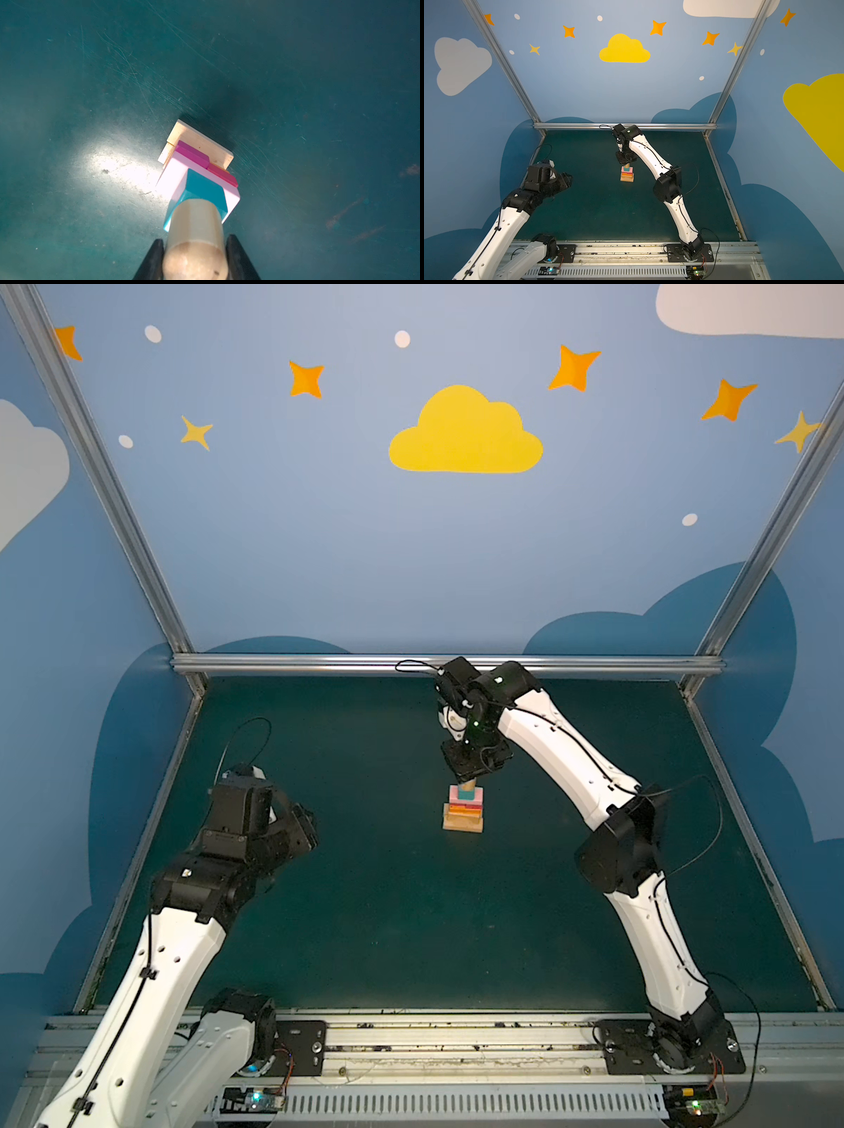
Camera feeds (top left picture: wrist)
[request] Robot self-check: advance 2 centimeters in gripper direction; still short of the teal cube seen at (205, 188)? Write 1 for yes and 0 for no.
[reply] 1
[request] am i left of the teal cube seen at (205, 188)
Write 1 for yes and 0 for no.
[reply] 1
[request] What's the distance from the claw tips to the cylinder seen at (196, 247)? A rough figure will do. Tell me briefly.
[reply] The distance separating the cylinder seen at (196, 247) from the fingertips is 2 centimeters.
